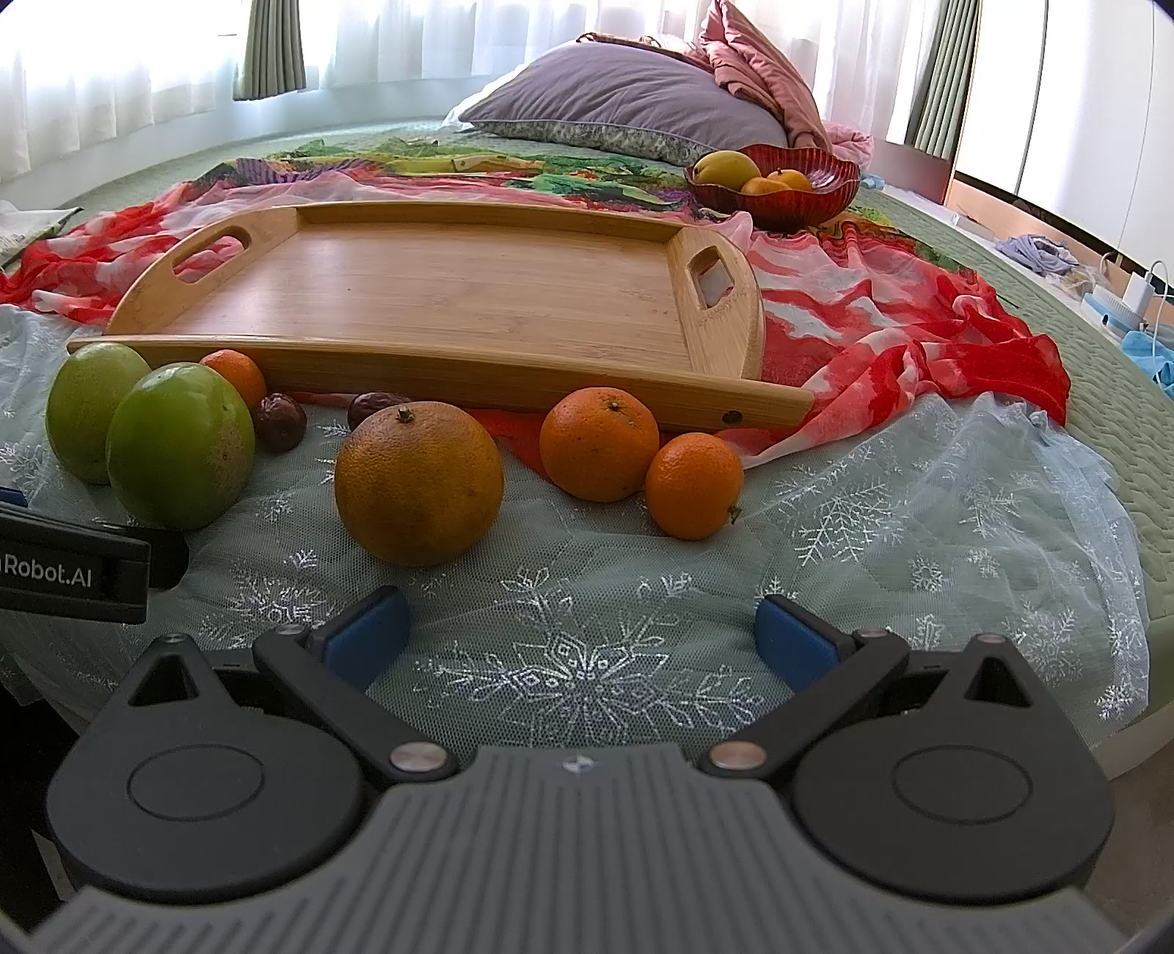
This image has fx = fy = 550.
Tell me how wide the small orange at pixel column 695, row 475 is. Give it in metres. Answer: 0.03
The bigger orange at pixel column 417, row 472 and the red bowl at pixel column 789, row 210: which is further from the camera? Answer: red bowl
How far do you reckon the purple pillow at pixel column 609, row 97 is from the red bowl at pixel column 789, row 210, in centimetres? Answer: 58
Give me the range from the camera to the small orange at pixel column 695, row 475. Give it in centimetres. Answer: 16
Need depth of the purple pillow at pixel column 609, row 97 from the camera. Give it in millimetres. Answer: 873
